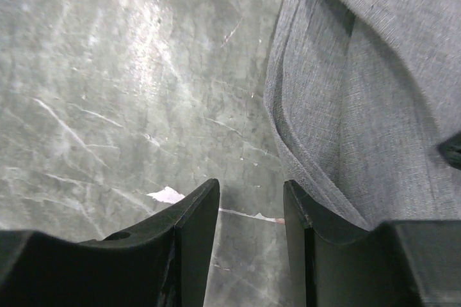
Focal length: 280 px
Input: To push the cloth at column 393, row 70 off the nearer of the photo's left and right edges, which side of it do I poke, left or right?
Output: Left
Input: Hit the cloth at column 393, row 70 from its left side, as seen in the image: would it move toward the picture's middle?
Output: No
